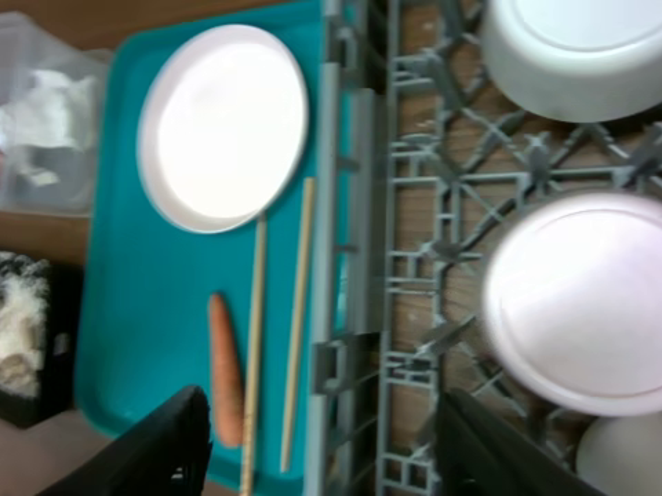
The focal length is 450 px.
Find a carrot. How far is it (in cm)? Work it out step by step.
Location: (225, 363)
Endpoints: (221, 296), (231, 447)
Size in the image = √((231 − 221)² + (447 − 296)²) = 151 px
Real size ≈ 12.5 cm
Distance = focal length × real size / size in the image = 450 × 12.5 / 151 = 37.3 cm
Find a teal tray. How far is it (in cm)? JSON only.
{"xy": [157, 267], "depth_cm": 44.5}
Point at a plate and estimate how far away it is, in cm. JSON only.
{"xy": [225, 112], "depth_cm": 41.2}
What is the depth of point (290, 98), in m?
0.378
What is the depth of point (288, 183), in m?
0.378
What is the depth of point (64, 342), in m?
0.484
